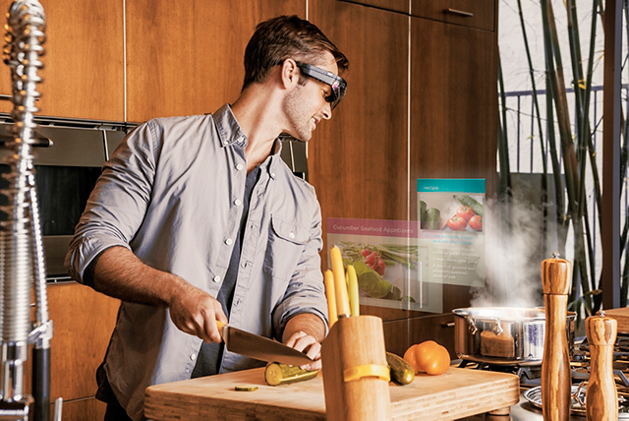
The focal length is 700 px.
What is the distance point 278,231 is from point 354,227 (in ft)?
5.61

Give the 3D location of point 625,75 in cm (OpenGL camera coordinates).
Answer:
(137, 60, -311)

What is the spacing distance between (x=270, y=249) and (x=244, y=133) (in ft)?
0.80

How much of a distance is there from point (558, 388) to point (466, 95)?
276 centimetres

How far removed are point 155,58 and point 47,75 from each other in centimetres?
39

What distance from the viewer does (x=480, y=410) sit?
43.7 inches

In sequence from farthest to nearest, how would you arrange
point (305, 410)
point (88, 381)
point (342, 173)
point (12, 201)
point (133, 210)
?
point (342, 173)
point (88, 381)
point (133, 210)
point (305, 410)
point (12, 201)

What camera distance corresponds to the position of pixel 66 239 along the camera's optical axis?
88.0 inches

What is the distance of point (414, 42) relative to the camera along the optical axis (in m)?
3.34

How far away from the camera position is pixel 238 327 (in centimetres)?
139

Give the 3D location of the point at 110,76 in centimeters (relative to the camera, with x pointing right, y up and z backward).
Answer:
(-67, 44, -230)

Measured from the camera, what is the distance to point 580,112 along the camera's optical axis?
3.39 meters

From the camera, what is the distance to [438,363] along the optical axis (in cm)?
119

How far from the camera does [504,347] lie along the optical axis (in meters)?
1.24

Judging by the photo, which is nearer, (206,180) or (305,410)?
(305,410)

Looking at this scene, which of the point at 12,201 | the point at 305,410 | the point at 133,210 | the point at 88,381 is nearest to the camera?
the point at 12,201

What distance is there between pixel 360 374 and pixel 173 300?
55 centimetres

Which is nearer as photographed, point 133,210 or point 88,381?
point 133,210

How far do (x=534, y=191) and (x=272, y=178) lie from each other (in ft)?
7.72

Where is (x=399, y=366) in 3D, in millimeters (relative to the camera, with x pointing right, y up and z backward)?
(132, -242, -1096)

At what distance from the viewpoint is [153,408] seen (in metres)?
1.06

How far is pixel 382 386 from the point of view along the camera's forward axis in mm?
642

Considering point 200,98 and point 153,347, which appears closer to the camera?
point 153,347
